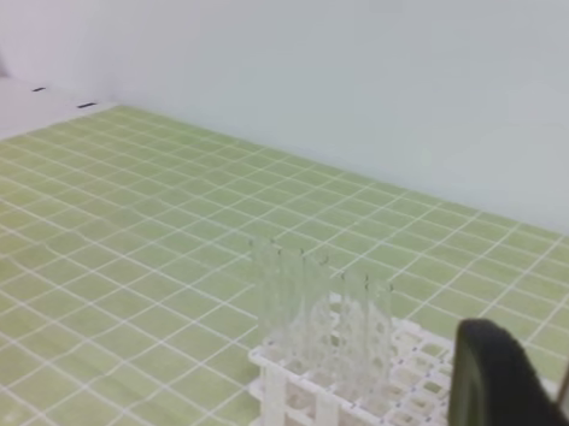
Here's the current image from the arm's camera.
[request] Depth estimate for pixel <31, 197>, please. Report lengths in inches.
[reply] approximately 34.1 in
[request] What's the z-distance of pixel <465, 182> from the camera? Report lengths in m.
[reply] approximately 0.875 m
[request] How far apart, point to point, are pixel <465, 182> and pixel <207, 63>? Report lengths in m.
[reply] approximately 0.426 m
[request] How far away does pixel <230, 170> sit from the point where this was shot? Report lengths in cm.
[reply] approximately 96.3 cm
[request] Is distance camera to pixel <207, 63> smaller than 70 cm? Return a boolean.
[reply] false
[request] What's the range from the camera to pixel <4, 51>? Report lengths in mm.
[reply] approximately 1400 mm
